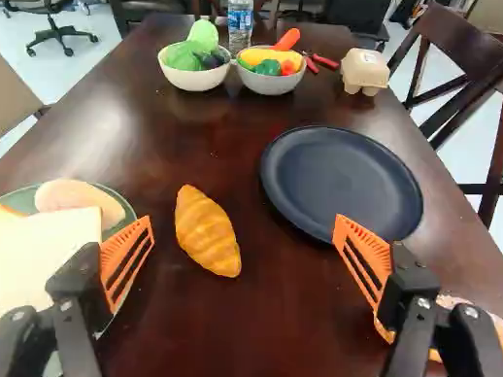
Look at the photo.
1. Hey, how wide's the croissant at pixel (x=205, y=231)? Use inches. Just the number.
2.5
2. Give me the direct distance from the white bowl at pixel (x=191, y=81) to the croissant at pixel (x=205, y=231). Use inches. Just the number.
14.4
3. What's the depth of the croissant at pixel (x=205, y=231) in this frame? Use inches. Just the number.
10.8
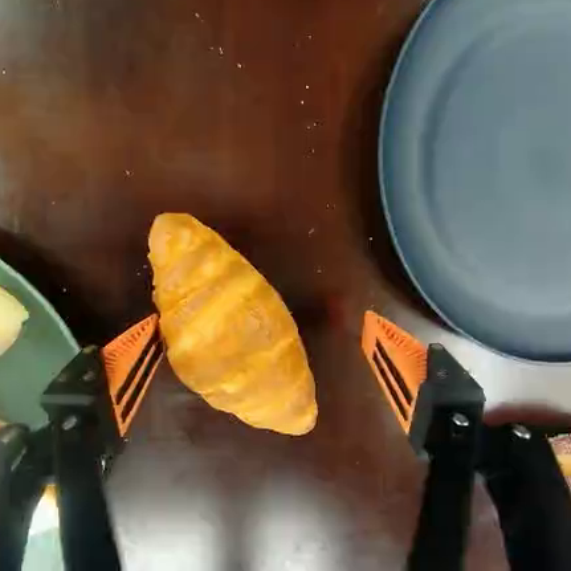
4. Hey, how wide's the golden croissant at pixel (x=228, y=326)? Use inches. Just the number.
2.4
5. Give me the direct distance from the golden croissant at pixel (x=228, y=326) to the dark blue plate at pixel (x=529, y=127). Use inches. Just the number.
8.6
6. What's the depth of the green plate at pixel (x=9, y=384) in this frame? Use inches. Just the number.
7.1
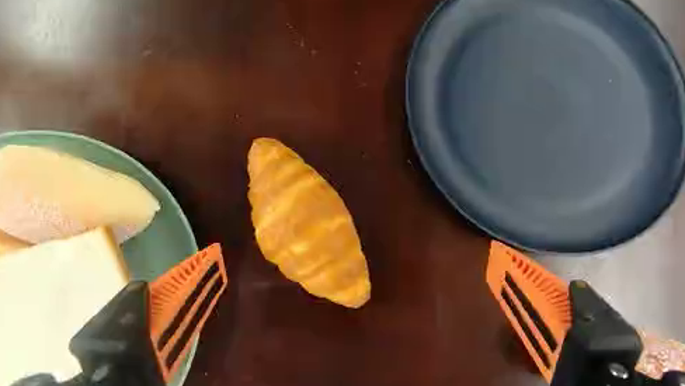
7. Give me the direct distance from the croissant at pixel (x=306, y=233) to the dark blue plate at pixel (x=546, y=96). Use inches. Just the number.
9.6
8. What's the depth of the croissant at pixel (x=306, y=233) in this frame? Use inches. Just the number.
8.9
